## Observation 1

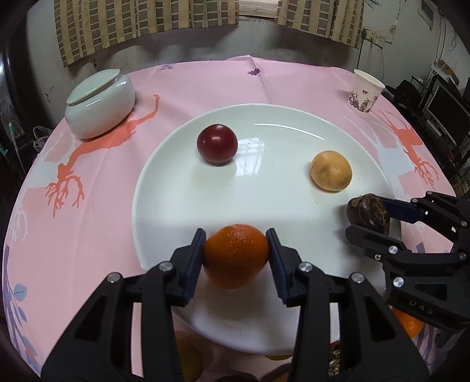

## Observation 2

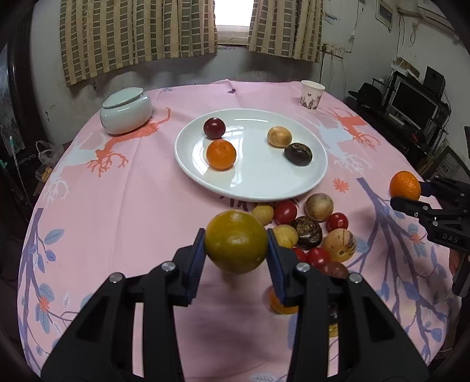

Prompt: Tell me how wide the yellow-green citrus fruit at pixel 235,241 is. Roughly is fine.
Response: roughly 37 mm

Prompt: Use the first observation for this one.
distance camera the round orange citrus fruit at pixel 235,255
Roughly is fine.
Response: roughly 93 mm

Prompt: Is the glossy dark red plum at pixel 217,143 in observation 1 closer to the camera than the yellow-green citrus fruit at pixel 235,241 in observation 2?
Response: no

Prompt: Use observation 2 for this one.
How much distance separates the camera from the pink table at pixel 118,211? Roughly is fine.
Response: roughly 214 mm

